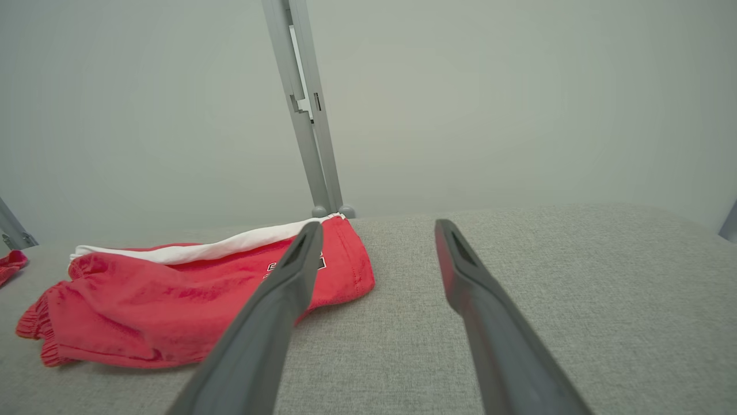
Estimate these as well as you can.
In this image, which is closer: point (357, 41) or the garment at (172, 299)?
It's the garment at (172, 299).
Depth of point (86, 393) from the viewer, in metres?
The camera is 0.194 metres from point (86, 393).
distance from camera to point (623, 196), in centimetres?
About 60.8 centimetres.
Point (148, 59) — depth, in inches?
Somewhere near 22.8 inches.
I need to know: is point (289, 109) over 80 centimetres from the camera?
Nope.
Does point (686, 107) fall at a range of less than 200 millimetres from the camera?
Nope.
